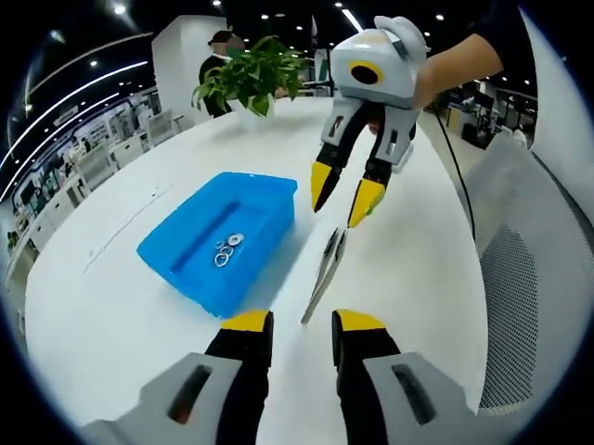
Depth check: is pixel (372, 228) in front of the tweezers at pixel (323, 276) from the camera's point of view?
=> No
Which is further off, pixel (271, 378) or pixel (384, 257)?
=> Pixel (384, 257)
I'd like the distance from the camera to pixel (349, 179).
=> 13.0 in
What's the depth to pixel (165, 192)?
=> 13.7 in
From the camera, how far is pixel (436, 280)?
=> 6.7 in
Estimate the distance between the camera and pixel (413, 103).
=> 5.2 in
